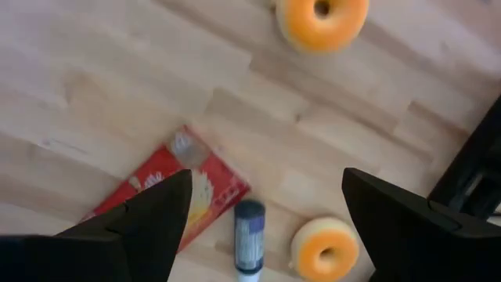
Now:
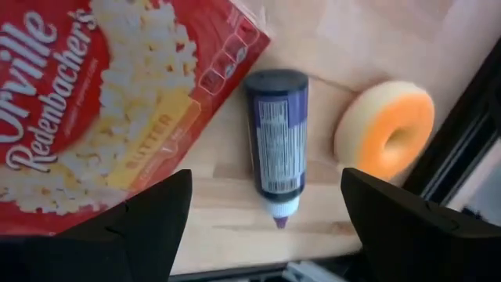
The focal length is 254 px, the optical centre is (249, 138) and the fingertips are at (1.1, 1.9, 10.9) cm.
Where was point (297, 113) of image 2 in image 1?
[255, 227]
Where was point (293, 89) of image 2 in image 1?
[255, 215]
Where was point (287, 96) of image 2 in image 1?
[251, 218]
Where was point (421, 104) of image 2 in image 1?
[344, 237]
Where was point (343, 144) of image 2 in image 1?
[294, 249]
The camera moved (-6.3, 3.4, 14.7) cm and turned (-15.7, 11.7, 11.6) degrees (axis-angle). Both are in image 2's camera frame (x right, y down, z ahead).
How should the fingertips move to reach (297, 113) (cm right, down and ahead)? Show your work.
In image 1: (255, 227)
Lens distortion: small
Corrected for the turn = (255, 227) rotated by (15.7, -11.7, -11.6) degrees = (214, 157)
Parallax in x = 214 − 297 = -83 px
Pixels from centre = 214 − 249 = -35 px
Depth = (focal length × move right − pixels from centre × move ahead) / parallax = (254 × (-6.3) − (-35) × 14.7) / (-83) = (-1600.2 − (-514.5)) / (-83) = -1085.7 / (-83) = 13.1 cm
Right of the camera = (x − centre x) × depth / focal length = (297 − 249) × 13.1 / 254 = 2.5 cm
Down from the camera = (y − centre y) × depth / focal length = (113 − 138) × 13.1 / 254 = -1.3 cm
Offset = (right, down, depth) − fingertips = (2.5, -1.3, 13.1) − (1.1, 1.9, 10.9) = (1.4, -3.2, 2.2) cm
Between the fingers? no
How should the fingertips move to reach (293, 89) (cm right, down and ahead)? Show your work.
In image 1: (255, 215)
Lens distortion: small
Corrected for the turn = (255, 215) rotated by (15.7, -11.7, -11.6) degrees = (212, 146)
Parallax in x = 212 − 293 = -81 px
Pixels from centre = 212 − 249 = -37 px
Depth = (focal length × move right − pixels from centre × move ahead) / parallax = (254 × (-6.3) − (-37) × 14.7) / (-81) = (-1600.2 − (-543.9)) / (-81) = -1056.3 / (-81) = 13.0 cm
Right of the camera = (x − centre x) × depth / focal length = (293 − 249) × 13.0 / 254 = 2.3 cm
Down from the camera = (y − centre y) × depth / focal length = (89 − 138) × 13.0 / 254 = -2.5 cm
Offset = (right, down, depth) − fingertips = (2.3, -2.5, 13.0) − (1.1, 1.9, 10.9) = (1.2, -4.4, 2.1) cm
Between the fingers? no
